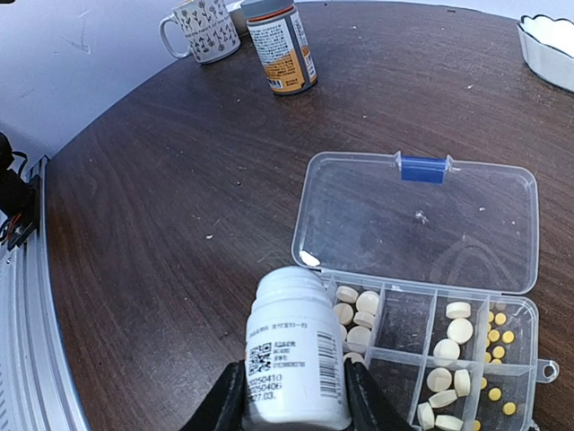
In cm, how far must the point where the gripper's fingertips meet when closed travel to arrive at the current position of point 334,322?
2.3

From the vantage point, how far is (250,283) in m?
0.18

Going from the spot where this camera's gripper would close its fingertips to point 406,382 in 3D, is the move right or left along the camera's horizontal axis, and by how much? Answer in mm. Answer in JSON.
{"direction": "right", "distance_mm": 49}

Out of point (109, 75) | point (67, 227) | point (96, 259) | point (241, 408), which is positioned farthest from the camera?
point (109, 75)

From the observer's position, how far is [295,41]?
266 mm

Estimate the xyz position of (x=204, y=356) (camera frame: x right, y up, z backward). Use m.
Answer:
(-0.049, -0.080, -0.153)

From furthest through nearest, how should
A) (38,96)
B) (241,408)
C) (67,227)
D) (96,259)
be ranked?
(38,96) > (67,227) > (96,259) > (241,408)

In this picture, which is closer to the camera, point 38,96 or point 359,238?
point 359,238

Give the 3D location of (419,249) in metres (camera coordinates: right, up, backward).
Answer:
(0.071, -0.020, -0.158)

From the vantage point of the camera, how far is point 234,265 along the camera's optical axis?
0.19 m

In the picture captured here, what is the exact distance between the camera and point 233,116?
0.32 m

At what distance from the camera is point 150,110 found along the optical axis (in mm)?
419

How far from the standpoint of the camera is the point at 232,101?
0.34m

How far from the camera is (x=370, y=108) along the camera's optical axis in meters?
0.26

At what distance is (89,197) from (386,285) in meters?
0.34

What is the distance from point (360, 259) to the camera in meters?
0.16

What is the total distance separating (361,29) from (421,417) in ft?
1.56

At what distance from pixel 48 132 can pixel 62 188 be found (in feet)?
0.87

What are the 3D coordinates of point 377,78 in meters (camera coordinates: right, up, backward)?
(0.089, 0.140, -0.287)

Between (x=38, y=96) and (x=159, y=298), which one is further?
(x=38, y=96)

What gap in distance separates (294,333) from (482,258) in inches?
4.68

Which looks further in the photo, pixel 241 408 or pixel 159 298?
pixel 159 298

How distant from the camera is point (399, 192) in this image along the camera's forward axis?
186 millimetres

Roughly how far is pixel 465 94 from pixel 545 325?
210mm

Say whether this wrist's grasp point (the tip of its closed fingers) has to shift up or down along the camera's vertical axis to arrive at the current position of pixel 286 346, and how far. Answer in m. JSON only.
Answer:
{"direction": "up", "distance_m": 0.017}

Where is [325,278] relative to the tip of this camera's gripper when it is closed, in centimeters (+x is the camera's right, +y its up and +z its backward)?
(1.5, 2.2, -5.9)

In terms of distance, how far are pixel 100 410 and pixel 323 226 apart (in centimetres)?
19.0
